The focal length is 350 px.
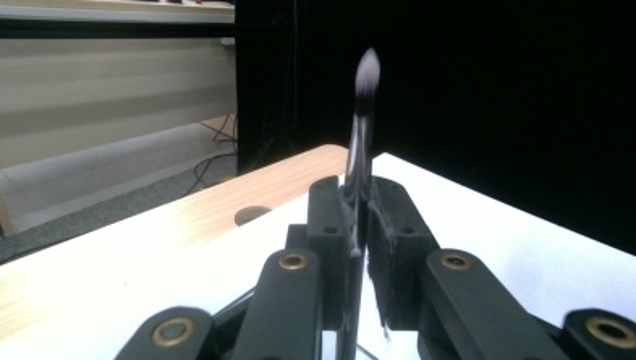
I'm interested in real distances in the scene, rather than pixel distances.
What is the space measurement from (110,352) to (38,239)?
1.295 m

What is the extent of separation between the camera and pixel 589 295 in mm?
327

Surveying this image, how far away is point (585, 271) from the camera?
1.173 ft

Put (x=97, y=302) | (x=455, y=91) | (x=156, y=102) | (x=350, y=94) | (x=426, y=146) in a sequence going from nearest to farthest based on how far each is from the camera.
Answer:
1. (x=97, y=302)
2. (x=455, y=91)
3. (x=426, y=146)
4. (x=350, y=94)
5. (x=156, y=102)

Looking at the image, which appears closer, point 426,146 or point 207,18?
point 426,146

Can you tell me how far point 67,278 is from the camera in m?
0.279

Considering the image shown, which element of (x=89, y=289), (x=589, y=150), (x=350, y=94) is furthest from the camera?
(x=350, y=94)

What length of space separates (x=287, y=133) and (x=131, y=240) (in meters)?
1.162

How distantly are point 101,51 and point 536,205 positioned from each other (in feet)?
4.776

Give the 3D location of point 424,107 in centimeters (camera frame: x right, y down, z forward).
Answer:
(33.7, -22.8, 110.7)

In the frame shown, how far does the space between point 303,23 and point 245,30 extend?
0.257 m

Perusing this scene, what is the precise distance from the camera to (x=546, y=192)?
0.975m

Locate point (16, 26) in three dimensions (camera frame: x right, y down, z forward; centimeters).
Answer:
(-57.4, -29.2, 67.0)

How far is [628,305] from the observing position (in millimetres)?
322

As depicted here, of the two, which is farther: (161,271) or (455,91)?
(455,91)

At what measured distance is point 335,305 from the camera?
79 millimetres

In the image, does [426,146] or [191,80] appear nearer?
[426,146]

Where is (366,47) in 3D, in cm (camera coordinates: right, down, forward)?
(16.2, -44.0, 117.1)

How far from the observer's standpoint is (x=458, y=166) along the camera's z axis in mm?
1099

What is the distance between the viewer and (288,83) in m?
1.355

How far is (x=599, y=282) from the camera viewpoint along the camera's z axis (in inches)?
13.59

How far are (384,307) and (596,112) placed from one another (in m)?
1.051

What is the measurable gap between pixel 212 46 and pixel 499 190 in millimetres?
1254
